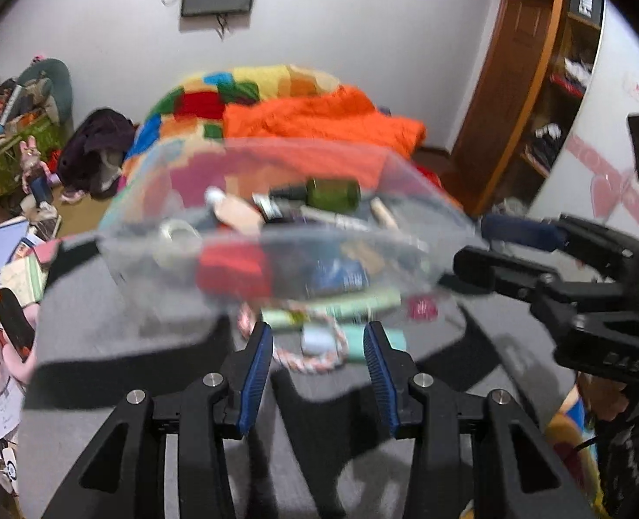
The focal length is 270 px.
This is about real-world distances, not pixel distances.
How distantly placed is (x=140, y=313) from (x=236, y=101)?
75.9 cm

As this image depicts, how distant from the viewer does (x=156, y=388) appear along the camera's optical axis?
0.426 feet

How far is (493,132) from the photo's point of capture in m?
1.670

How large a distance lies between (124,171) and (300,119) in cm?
50.5

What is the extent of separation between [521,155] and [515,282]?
156.8 centimetres

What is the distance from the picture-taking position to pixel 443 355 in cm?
18.1

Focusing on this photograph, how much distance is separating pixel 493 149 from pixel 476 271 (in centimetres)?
226.6

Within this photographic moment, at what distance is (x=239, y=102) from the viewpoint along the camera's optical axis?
2.288ft

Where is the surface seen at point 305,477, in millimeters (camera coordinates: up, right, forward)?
(-118, -7, 109)

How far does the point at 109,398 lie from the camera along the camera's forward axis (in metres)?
0.113

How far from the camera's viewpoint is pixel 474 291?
24.4 cm

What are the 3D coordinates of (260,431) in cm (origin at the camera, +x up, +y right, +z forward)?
(-9.7, -3.4, 12.7)

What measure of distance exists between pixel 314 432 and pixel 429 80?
2348mm

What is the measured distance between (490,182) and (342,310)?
152.2cm

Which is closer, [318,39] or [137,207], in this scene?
[137,207]

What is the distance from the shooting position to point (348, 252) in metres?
0.165

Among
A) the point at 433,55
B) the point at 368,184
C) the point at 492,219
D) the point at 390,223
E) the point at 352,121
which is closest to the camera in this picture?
the point at 492,219

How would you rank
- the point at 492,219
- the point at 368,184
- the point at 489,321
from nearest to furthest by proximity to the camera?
the point at 492,219 < the point at 489,321 < the point at 368,184

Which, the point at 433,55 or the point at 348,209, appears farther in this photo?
the point at 433,55

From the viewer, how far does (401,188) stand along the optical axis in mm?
276

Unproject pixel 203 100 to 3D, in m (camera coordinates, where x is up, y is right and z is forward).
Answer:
(0.472, -0.344, 0.638)

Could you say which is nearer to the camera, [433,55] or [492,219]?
[492,219]

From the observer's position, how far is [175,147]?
0.734ft
